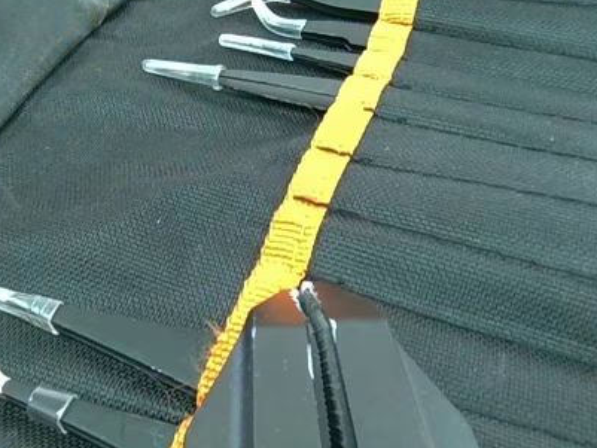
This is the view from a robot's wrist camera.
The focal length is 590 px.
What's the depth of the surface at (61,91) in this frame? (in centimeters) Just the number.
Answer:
16.2
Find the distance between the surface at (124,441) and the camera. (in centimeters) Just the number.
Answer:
9.1
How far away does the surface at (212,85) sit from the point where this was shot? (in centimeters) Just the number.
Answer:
16.0
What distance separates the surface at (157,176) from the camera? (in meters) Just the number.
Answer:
0.137
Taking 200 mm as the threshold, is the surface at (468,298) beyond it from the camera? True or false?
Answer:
False.
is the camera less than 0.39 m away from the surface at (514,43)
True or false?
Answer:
True.
